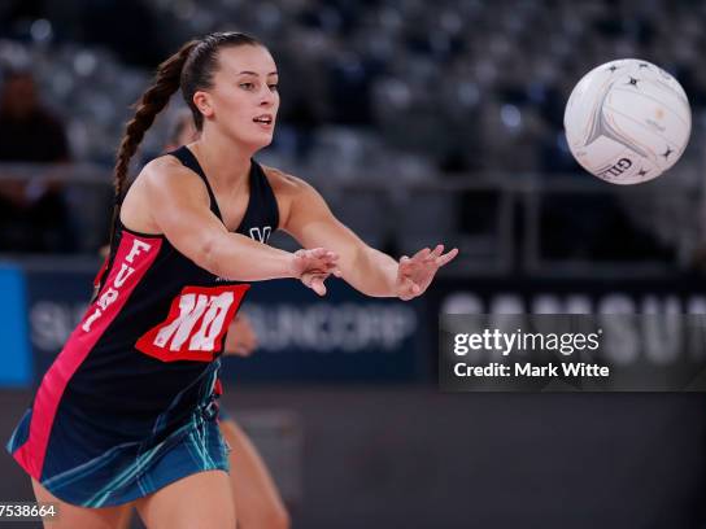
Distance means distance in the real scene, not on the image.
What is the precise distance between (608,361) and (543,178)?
8.55 metres

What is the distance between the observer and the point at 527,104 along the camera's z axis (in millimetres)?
21399

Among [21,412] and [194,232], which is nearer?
[194,232]

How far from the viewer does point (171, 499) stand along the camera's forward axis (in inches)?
282

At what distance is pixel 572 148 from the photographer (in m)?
8.49

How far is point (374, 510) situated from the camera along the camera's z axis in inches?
560

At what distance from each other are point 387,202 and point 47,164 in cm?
199

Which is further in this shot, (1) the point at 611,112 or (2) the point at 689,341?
(2) the point at 689,341

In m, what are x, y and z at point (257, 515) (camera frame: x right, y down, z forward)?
(-0.35, 0.91, 9.48)

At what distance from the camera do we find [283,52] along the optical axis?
65.5ft

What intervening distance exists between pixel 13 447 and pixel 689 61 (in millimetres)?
18102

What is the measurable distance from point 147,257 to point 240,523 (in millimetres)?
2588

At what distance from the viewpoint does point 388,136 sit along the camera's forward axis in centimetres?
1973

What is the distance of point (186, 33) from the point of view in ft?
67.0

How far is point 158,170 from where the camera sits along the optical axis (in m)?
7.14

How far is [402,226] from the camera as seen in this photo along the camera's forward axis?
14147 millimetres

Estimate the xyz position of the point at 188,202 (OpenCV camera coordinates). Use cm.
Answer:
(-44, -16, 693)

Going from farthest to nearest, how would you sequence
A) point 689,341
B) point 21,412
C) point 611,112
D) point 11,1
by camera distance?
point 11,1 → point 21,412 → point 689,341 → point 611,112

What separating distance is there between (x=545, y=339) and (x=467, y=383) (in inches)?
12.4

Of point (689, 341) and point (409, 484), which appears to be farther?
point (409, 484)

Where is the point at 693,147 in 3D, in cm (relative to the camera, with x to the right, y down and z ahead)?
(274, -95, 2092)

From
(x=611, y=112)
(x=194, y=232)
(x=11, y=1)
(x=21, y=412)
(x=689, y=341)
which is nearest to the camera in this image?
(x=194, y=232)

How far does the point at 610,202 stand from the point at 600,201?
6 cm
